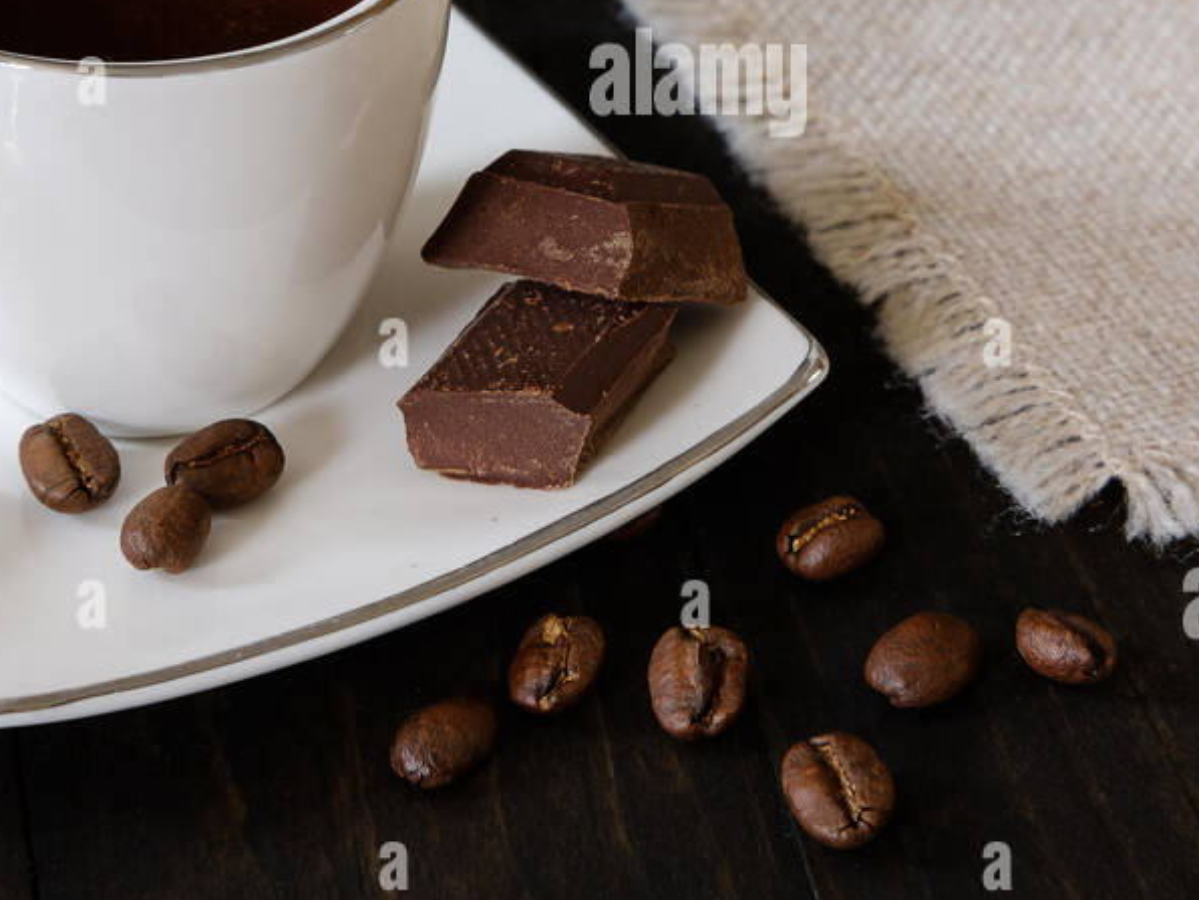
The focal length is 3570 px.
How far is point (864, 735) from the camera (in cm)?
35.5
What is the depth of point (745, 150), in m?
0.429
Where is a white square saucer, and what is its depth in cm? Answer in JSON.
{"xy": [71, 570], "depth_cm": 34.9}
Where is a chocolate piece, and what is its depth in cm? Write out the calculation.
Location: (594, 230)
Edges: (447, 210), (741, 248)
Apparent size = sqrt((741 - 447)^2 + (248 - 210)^2) = 296 px
True size ≈ 3.1 cm
Distance = focal length * true size / apparent size = 3570 * 3.1 / 296 = 37.4 cm
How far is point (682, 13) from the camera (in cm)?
45.3
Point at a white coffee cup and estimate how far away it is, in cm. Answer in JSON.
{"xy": [85, 158], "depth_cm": 34.1}
